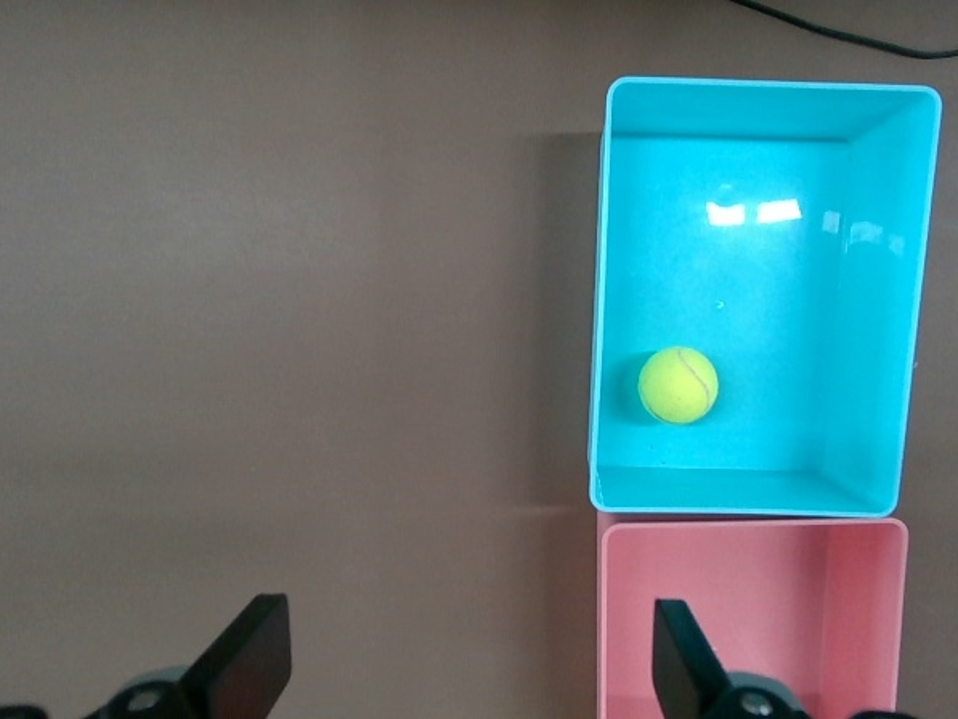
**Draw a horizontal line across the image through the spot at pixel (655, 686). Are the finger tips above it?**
yes

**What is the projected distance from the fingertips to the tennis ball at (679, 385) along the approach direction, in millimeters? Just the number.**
344

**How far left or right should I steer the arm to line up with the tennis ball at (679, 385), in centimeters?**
14.5 to the right

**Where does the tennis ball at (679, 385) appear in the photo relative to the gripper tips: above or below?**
above

